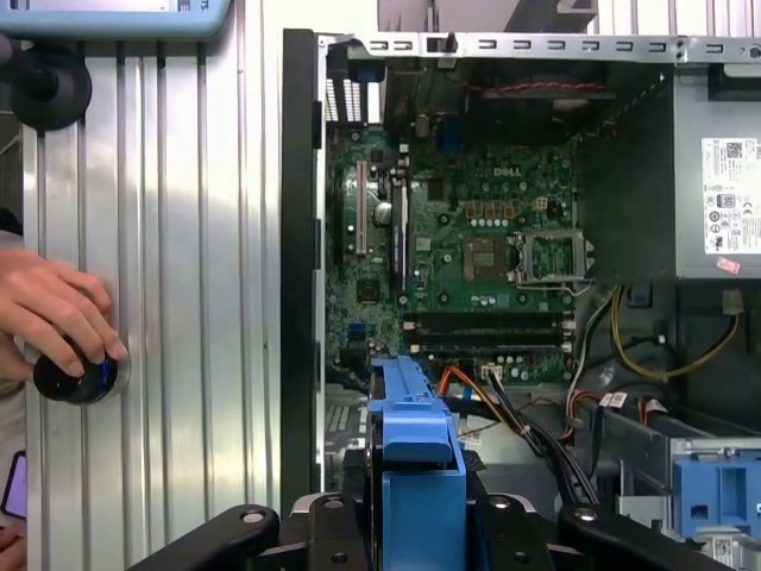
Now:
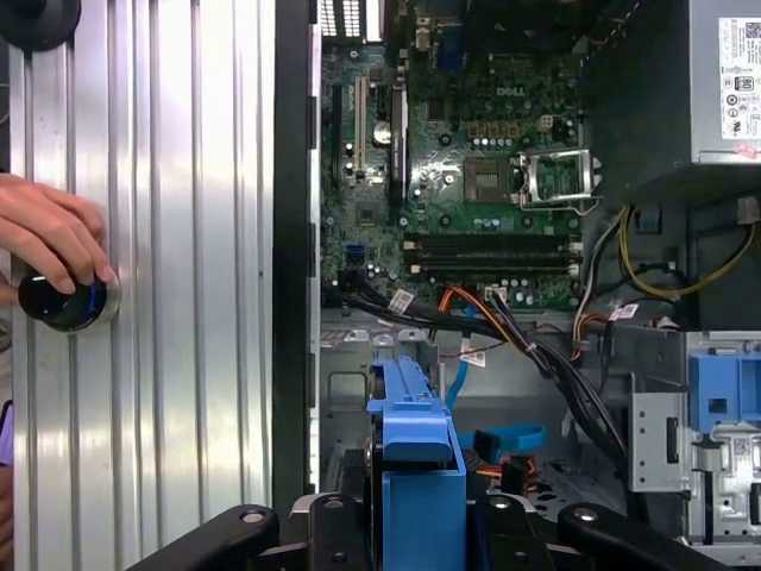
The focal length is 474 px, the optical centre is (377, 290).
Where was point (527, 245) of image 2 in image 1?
[522, 322]
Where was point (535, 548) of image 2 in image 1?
on the gripper
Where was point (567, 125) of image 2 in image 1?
[562, 206]
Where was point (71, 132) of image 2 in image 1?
[82, 209]
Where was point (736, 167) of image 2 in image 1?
[718, 279]
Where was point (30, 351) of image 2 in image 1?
[43, 423]
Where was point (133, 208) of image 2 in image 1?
[142, 283]
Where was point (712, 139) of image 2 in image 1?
[696, 255]
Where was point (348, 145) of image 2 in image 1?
[350, 226]
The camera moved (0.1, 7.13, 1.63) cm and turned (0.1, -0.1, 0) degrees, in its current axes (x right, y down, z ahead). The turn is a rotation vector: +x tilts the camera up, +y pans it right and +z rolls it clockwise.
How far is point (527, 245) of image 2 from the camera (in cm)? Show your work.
Same point in image 1: (522, 322)
Lens distortion: small
Corrected for the turn = (522, 322) rotated by (-0.1, 0.1, 0) degrees = (523, 323)
Parallax in y = 323 − 245 = 78 px
Pixels from centre = 323 − 290 = 33 px
Depth = (focal length × move down − pixels from centre × move ahead) ÷ parallax = (474 × 7.13 − 33 × 1.63) ÷ 78 = (3379.62 − 53.79) ÷ 78 = 3325.83 ÷ 78 = 42.6 cm
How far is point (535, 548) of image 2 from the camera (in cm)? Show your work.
Same point in image 1: it moves with the camera, so can't triangulate
Estimated depth ≈ 9.2 cm
